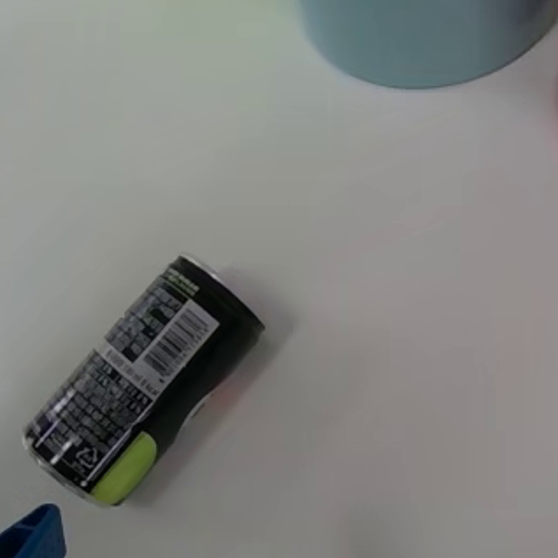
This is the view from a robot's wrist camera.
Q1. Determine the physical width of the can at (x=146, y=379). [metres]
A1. Maybe 0.049 metres.

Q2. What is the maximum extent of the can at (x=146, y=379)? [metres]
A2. Looks like 0.102 metres.

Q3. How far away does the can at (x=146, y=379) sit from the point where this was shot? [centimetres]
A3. It's roughly 28.0 centimetres from the lens.

